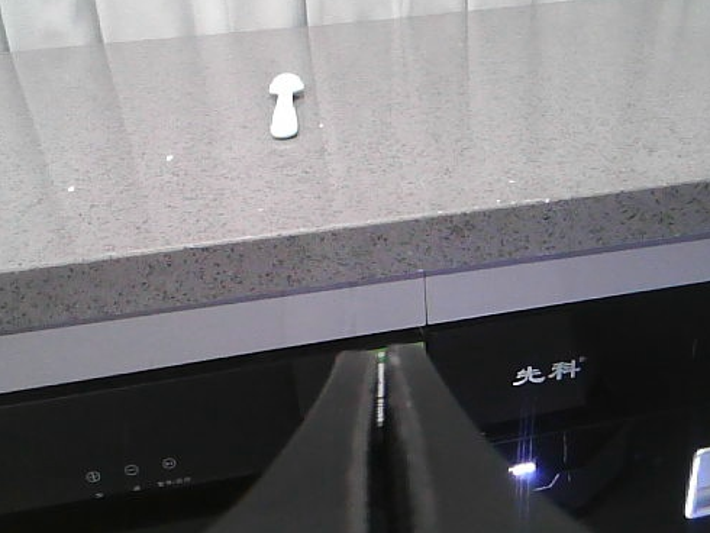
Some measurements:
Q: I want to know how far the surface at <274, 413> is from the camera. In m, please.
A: Around 0.488 m.
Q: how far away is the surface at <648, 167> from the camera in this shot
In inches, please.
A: Looks like 18.0 in.
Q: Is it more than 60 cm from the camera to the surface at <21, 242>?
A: No
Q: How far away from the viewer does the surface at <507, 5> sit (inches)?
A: It's roughly 38.8 in from the lens.
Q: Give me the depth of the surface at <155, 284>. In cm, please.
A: 41.9 cm.
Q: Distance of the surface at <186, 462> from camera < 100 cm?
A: Yes
